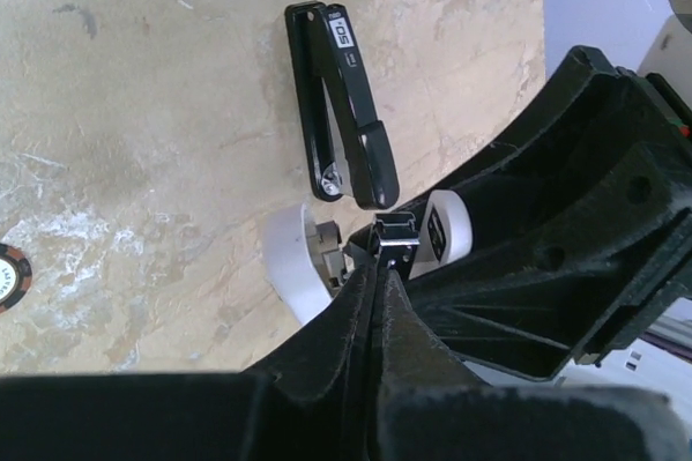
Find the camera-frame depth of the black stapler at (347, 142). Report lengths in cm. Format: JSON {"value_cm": 35.4}
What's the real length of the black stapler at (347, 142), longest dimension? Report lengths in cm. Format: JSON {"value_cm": 13.8}
